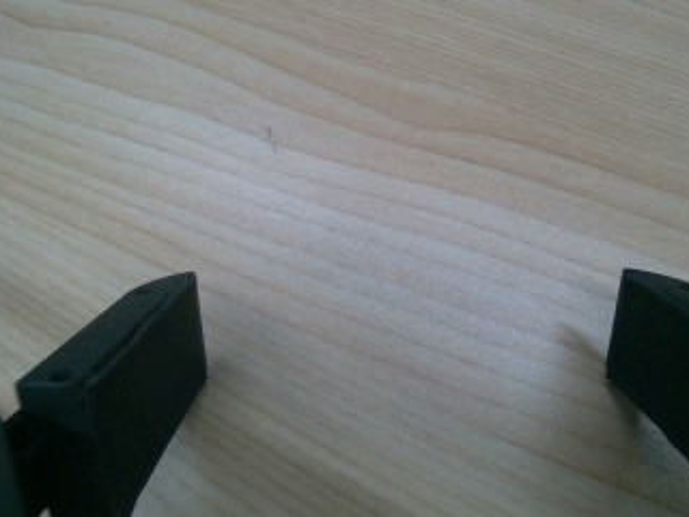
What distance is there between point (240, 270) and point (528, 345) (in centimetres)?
7.1

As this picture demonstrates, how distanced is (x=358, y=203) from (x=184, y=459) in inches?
2.82

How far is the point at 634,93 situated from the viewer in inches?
5.32

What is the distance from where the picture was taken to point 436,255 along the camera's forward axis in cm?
11.6

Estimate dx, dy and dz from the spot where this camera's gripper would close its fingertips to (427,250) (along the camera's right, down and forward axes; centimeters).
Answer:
(0.7, -0.8, 0.5)

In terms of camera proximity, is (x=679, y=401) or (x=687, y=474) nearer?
(x=679, y=401)

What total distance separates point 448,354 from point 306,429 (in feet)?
0.116

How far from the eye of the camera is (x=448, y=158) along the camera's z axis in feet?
0.420

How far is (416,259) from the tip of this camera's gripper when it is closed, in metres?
0.009

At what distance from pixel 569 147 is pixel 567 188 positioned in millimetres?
14

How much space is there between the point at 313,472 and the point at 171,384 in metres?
0.037

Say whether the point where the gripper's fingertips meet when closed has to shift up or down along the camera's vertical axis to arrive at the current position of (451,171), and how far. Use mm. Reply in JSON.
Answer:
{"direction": "up", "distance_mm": 30}

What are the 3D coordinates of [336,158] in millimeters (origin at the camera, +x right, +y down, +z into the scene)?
(-2, -27, 129)

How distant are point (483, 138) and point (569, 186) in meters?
0.027

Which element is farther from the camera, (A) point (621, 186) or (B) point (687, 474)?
(A) point (621, 186)

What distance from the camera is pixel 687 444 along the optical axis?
0.068 metres

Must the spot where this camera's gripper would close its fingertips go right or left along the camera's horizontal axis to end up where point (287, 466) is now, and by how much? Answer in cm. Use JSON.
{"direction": "left", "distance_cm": 2.6}

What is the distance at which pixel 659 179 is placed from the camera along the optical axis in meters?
0.122

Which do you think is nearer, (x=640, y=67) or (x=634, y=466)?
(x=634, y=466)

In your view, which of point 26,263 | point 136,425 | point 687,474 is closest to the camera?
point 136,425

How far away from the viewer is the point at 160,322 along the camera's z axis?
0.237ft

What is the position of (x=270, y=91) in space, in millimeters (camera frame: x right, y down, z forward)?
(-22, -50, 141)

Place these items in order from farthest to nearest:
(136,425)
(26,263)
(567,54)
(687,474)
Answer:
(567,54)
(26,263)
(687,474)
(136,425)

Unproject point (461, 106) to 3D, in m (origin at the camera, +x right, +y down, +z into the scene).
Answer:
(0.034, -0.044, 0.135)

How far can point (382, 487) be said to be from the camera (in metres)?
0.094

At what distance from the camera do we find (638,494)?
0.091m

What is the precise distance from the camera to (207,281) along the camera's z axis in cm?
11.6
